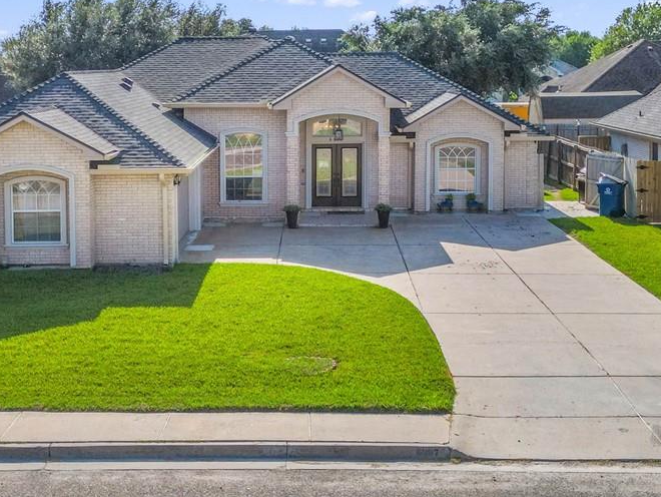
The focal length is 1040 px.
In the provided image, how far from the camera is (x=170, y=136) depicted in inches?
973

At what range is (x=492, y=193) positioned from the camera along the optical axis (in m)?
30.5

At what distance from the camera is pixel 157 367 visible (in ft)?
47.0

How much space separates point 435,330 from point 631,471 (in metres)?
6.04

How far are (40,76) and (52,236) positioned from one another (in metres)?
30.2

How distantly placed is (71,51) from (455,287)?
3423 centimetres

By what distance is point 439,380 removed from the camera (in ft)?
46.2

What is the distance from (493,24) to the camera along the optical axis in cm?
4576

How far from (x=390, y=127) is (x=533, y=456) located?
19184mm

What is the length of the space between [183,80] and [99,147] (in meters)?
10.9

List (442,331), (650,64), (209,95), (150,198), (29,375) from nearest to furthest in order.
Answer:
(29,375)
(442,331)
(150,198)
(209,95)
(650,64)

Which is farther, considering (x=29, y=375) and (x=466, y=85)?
(x=466, y=85)

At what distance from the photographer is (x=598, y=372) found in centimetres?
1487

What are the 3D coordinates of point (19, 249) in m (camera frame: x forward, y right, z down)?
(21.66, -6.55, 0.01)

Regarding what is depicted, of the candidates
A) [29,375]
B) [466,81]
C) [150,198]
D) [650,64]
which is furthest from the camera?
[650,64]

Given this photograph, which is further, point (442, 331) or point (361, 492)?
point (442, 331)

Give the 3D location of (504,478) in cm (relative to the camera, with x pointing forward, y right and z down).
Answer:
(1103, 181, 241)

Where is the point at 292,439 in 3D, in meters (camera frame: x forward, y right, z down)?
(11.75, -0.42, 2.15)

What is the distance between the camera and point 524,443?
39.6 ft

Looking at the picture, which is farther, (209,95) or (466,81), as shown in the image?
(466,81)

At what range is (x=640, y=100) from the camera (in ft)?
124

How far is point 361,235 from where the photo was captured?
26.7 metres

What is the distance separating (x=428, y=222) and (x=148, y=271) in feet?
32.2
